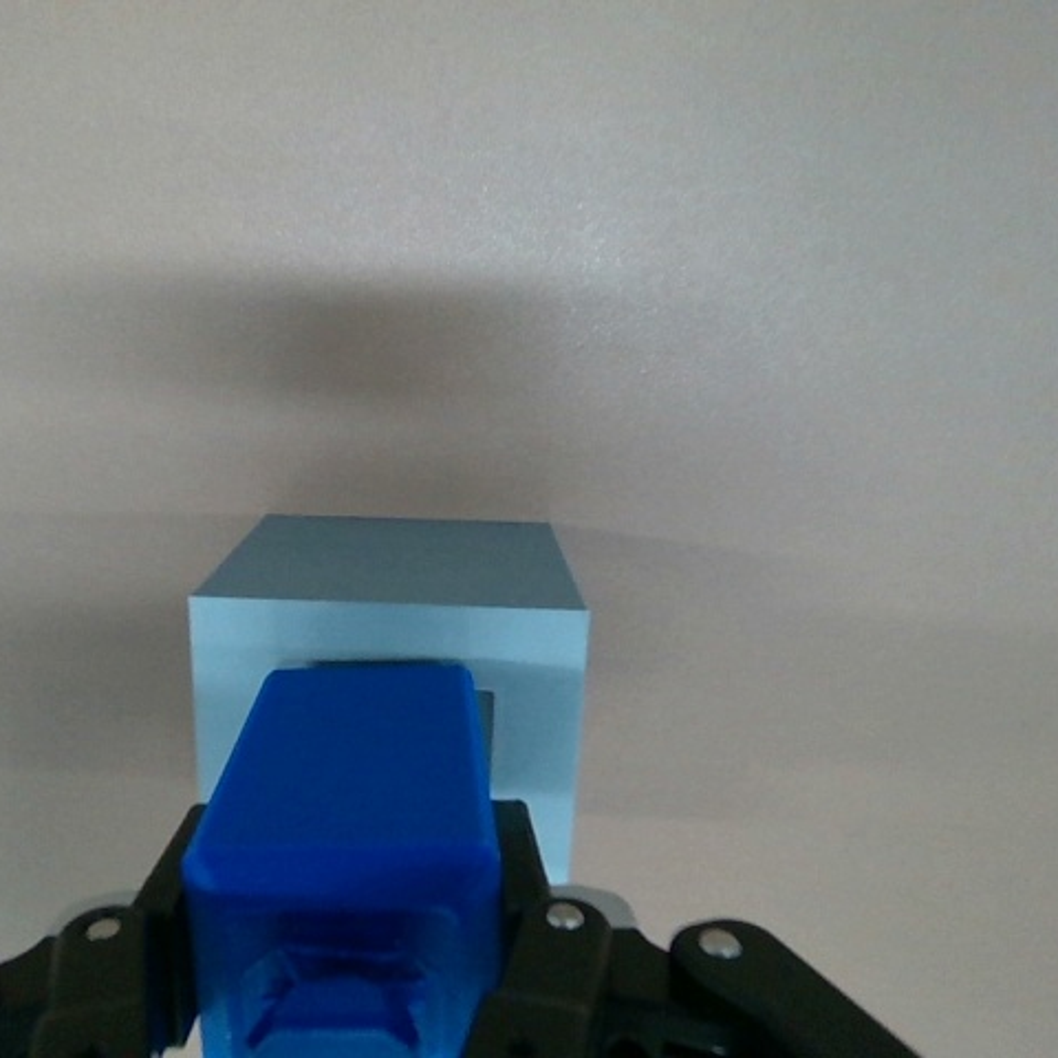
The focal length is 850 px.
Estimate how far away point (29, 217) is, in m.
0.25
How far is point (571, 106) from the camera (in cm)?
23.4
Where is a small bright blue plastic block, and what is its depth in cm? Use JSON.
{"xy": [342, 865], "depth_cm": 12.2}
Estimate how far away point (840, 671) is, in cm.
26.8
